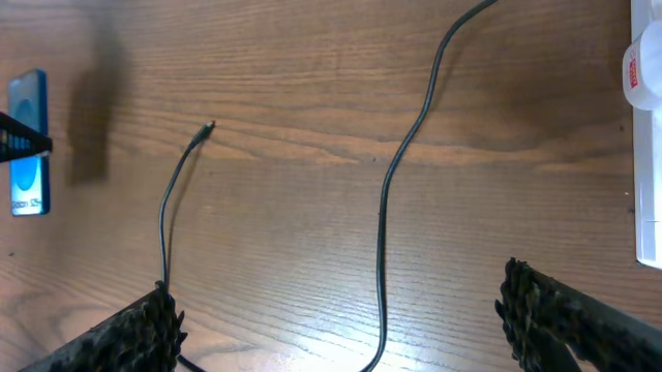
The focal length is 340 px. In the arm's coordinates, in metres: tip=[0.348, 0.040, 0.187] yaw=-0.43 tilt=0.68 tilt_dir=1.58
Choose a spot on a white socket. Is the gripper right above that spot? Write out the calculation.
White socket: pixel (649, 207)
Going straight down, the gripper lands at: (406, 267)
Gap right in the image ≈ 0.156 m
Gap up in the image ≈ 0.042 m
Image right, in the arm's axes = (cos(yaw), sin(yaw)) = (cos(-0.43), sin(-0.43)) = (0.909, -0.417)
Image up, in the arm's axes = (-sin(yaw), cos(yaw)) = (0.417, 0.909)
Move = gap right × image right + gap up × image up = 0.156 × (0.909, -0.417) + 0.042 × (0.417, 0.909) = (0.159, -0.027) m
New position = tip + move = (0.348, 0.040) + (0.159, -0.027) = (0.507, 0.013) m
Distance to move = √(0.159² + (-0.027)²) = 0.161 m
Lined up (within 0.02 m)? 0.161 ≥ 0.02, so no
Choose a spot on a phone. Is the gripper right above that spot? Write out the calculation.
Phone: pixel (27, 184)
Going straight down, the gripper lands at: (406, 267)
Gap right in the image ≈ -0.375 m
Gap up in the image ≈ 0.076 m
Image right, in the arm's axes = (cos(yaw), sin(yaw)) = (cos(-0.43), sin(-0.43)) = (0.909, -0.417)
Image up, in the arm's axes = (-sin(yaw), cos(yaw)) = (0.417, 0.909)
Move = gap right × image right + gap up × image up = -0.375 × (0.909, -0.417) + 0.076 × (0.417, 0.909) = (-0.309, 0.225) m
New position = tip + move = (0.348, 0.040) + (-0.309, 0.225) = (0.039, 0.265) m
Distance to move = √((-0.309)² + 0.225²) = 0.382 m
Lined up (within 0.02 m)? 0.382 ≥ 0.02, so no
